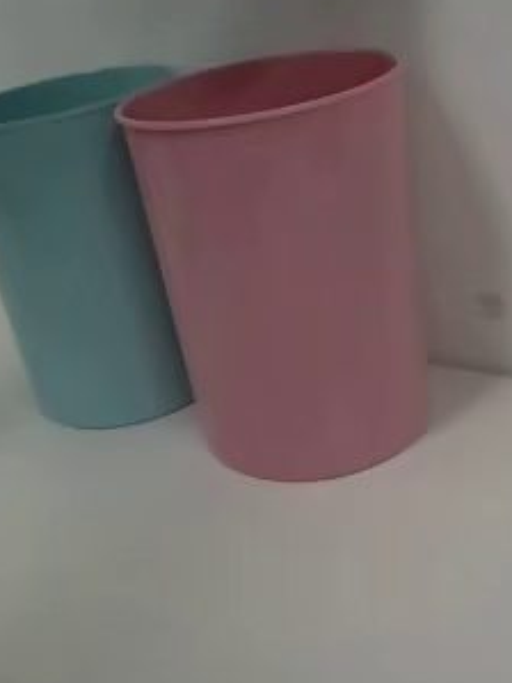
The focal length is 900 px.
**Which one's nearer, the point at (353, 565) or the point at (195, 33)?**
the point at (353, 565)

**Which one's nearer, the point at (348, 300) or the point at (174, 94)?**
the point at (348, 300)

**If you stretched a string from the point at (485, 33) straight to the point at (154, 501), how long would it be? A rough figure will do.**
34 cm

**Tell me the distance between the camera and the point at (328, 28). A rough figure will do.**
57 cm

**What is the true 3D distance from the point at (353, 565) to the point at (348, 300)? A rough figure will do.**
14 cm

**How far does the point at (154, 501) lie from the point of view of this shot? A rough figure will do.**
54 cm

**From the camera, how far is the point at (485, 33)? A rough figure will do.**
51 cm

